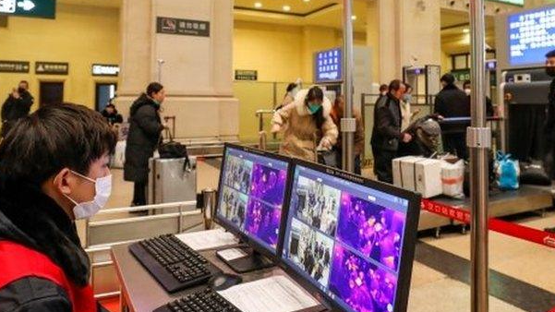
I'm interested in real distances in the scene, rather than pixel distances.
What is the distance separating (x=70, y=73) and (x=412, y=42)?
36.9 feet

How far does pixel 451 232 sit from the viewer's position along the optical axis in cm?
435

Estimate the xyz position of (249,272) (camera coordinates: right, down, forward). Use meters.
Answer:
(-0.10, 0.43, 1.64)

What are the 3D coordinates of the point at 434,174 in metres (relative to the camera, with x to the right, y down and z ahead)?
(1.59, 0.19, 4.41)

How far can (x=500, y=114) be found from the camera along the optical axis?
577 cm

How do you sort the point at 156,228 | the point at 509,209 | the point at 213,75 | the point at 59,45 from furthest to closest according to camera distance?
the point at 59,45
the point at 213,75
the point at 509,209
the point at 156,228

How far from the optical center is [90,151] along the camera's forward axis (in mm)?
1085

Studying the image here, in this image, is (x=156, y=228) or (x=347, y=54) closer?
(x=347, y=54)

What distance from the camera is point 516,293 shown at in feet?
9.66

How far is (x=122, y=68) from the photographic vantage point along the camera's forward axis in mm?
8108

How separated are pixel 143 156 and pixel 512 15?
5.88 metres

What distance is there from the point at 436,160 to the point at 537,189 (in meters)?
1.42

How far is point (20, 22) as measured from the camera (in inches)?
558

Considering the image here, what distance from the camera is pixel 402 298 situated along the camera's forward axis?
38.1 inches

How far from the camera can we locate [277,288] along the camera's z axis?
4.80 feet

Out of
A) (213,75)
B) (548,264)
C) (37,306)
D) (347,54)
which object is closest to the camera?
(37,306)

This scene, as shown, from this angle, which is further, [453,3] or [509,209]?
[453,3]

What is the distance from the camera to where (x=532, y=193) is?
4.77 meters

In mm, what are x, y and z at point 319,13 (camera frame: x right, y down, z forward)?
(1353, -4631, 13842)

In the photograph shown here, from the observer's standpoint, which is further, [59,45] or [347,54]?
[59,45]

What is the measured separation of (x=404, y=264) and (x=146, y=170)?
167 inches

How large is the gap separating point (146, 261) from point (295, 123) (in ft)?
9.80

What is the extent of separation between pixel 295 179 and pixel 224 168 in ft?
2.26
